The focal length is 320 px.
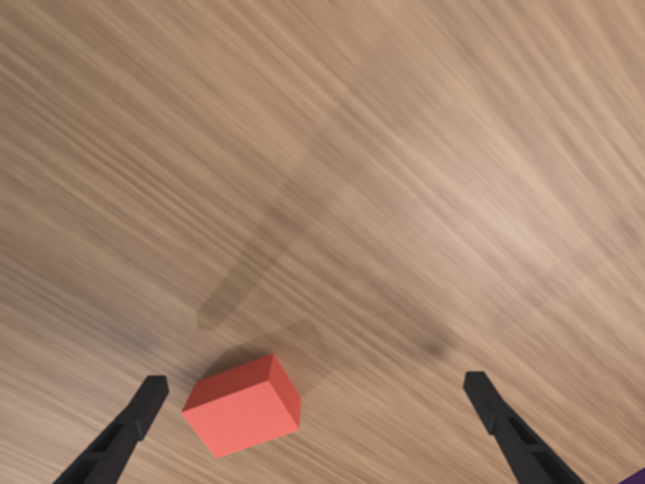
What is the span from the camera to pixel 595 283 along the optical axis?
12.0cm

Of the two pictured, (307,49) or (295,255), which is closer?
(307,49)

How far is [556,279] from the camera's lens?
0.391 feet

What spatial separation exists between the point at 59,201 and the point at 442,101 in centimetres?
12.8

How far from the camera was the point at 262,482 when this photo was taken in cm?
15.4

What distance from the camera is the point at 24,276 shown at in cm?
11.6

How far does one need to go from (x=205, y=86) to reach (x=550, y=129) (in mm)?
107

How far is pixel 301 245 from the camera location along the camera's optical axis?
0.113 m

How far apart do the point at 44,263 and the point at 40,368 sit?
4.8 centimetres

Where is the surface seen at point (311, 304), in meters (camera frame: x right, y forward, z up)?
(-0.004, 0.121, -0.023)

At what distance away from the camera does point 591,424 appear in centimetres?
14.4

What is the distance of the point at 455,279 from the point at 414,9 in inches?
3.42

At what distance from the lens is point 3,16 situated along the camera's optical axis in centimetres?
8.9

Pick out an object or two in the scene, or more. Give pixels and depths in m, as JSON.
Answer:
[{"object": "block", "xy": [244, 406], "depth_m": 0.119}]

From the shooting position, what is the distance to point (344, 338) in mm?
127

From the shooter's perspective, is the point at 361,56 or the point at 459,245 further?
the point at 459,245

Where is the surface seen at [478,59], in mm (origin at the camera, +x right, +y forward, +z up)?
(46, 95, 53)

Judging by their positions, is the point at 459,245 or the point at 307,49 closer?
the point at 307,49
